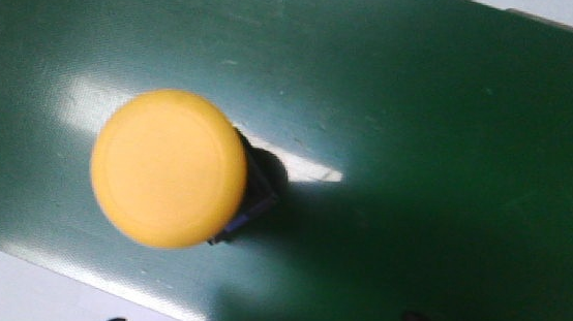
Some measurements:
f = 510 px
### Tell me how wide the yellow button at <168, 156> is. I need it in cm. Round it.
3

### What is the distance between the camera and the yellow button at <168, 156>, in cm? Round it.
11

